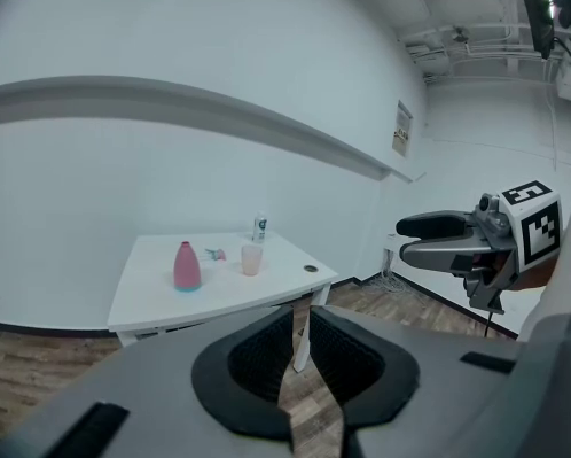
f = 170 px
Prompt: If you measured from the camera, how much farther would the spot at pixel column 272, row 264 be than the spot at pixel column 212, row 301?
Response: The spot at pixel column 272, row 264 is 278 mm farther back.

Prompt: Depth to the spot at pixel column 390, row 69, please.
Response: 1151 mm or so.

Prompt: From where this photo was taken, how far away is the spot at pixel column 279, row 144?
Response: Its depth is about 1061 mm.

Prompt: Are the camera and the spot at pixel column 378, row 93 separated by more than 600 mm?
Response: yes

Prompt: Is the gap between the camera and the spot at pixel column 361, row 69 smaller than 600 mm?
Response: no

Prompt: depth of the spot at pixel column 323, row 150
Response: Estimated at 1250 mm.

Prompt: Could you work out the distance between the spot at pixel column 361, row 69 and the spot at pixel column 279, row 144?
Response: That's roughly 969 mm.

